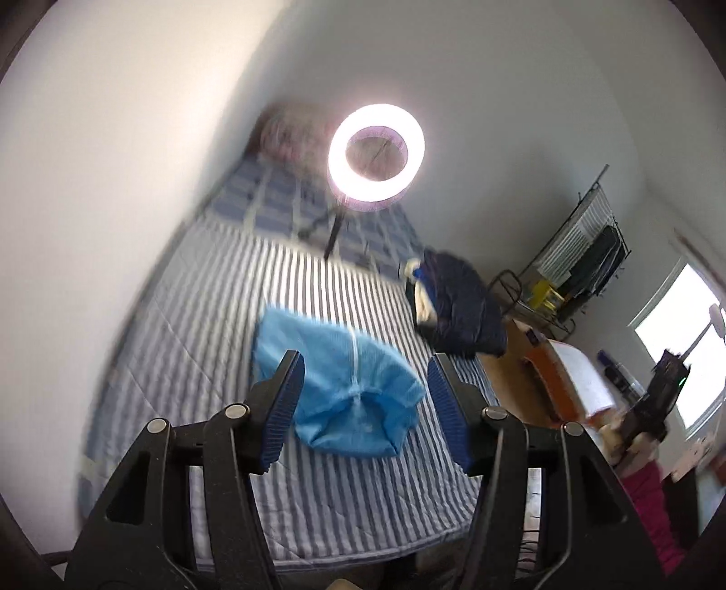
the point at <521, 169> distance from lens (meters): 1.67
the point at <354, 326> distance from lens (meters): 0.70
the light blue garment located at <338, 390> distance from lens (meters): 0.48
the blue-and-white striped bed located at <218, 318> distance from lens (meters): 0.49
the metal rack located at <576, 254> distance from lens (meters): 2.02
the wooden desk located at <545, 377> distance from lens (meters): 1.64
